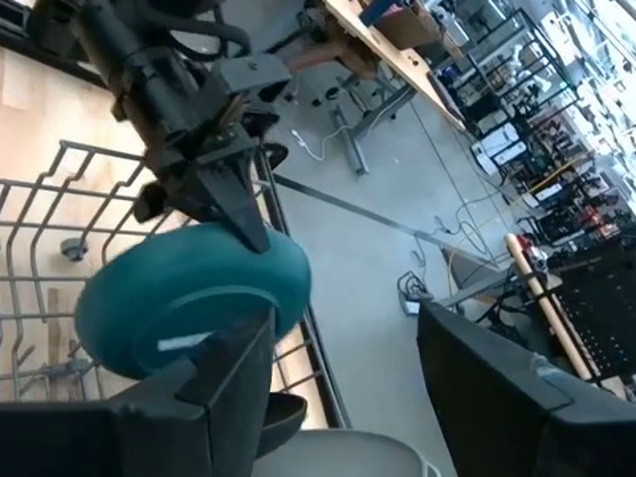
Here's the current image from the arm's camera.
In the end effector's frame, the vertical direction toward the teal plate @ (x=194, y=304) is down.
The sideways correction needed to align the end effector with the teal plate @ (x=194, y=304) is 9 cm left.
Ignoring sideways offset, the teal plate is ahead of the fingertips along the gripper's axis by 17 cm.
